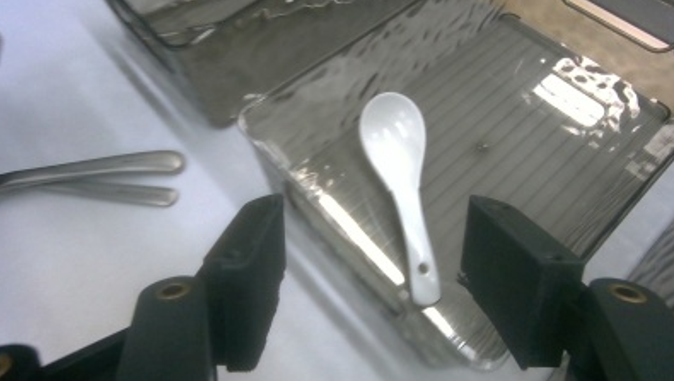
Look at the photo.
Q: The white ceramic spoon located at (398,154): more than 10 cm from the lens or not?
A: Yes
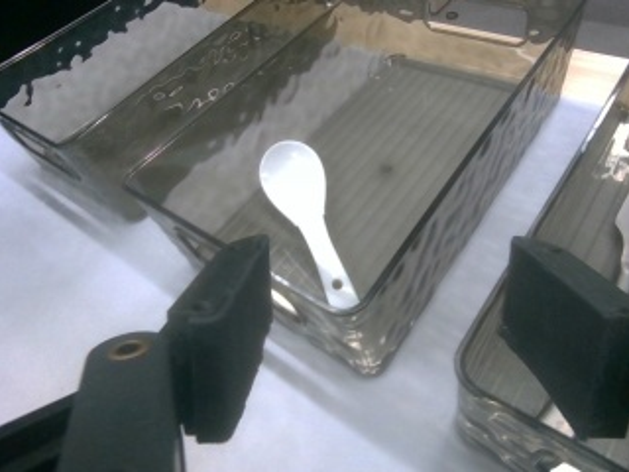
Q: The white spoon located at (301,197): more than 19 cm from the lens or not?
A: Yes
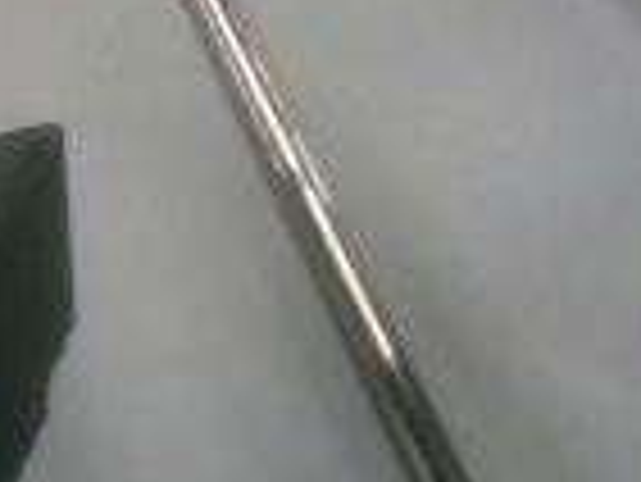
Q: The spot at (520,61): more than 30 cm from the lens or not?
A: No
